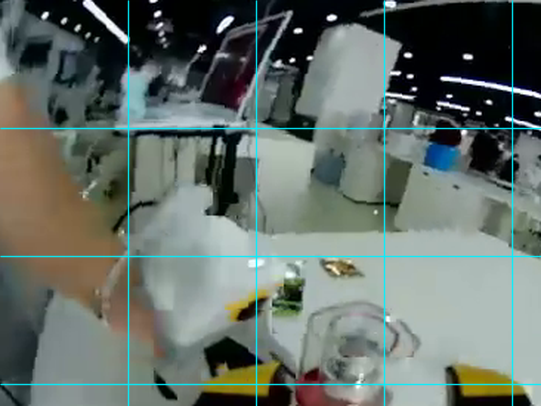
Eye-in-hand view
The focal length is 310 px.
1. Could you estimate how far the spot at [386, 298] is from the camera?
It's roughly 0.426 meters from the lens.
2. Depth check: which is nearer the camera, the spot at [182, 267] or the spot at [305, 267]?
That's the spot at [182, 267].
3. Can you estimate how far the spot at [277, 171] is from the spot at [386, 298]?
Just about 1.711 meters.
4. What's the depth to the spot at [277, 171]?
Around 2.095 meters.
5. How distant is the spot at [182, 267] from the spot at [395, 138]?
About 3.522 meters apart.
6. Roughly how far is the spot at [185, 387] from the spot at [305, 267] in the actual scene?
Around 0.364 meters.
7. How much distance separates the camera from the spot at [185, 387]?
Roughly 0.146 meters from the viewpoint.
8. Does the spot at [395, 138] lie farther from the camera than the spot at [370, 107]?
no
